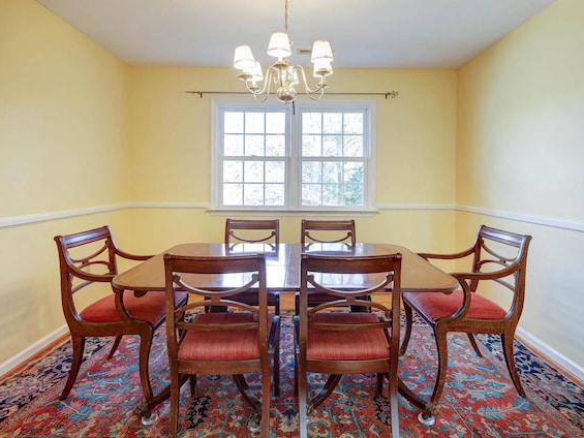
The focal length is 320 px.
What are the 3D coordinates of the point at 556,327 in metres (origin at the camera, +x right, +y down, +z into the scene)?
(1.84, 0.76, 2.16)

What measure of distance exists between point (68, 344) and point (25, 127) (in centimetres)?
160

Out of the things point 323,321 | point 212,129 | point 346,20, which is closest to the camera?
point 323,321

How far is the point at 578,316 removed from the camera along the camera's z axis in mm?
1995

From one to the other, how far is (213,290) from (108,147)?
2.51m

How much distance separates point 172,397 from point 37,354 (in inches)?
58.3

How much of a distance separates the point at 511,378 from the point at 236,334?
1621 mm

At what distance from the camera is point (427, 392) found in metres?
1.83

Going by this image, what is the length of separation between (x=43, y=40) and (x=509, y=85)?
366 cm

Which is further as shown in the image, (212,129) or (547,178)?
(212,129)

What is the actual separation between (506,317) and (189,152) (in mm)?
3213

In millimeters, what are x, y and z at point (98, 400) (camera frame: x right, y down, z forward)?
(-1069, 1006, 1800)

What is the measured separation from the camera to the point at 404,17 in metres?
2.41

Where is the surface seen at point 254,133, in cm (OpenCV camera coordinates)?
(-42, -96, 360)

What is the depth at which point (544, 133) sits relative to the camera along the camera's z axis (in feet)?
7.47

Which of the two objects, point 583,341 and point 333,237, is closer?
point 583,341

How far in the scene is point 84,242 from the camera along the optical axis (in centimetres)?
192

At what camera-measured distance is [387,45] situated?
9.49ft

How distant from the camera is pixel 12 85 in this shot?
6.99ft

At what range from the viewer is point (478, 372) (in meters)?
1.99

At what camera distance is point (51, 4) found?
234cm

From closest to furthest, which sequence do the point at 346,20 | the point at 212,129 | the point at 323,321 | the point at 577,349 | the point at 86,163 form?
the point at 323,321, the point at 577,349, the point at 346,20, the point at 86,163, the point at 212,129

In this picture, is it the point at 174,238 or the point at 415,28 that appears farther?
the point at 174,238
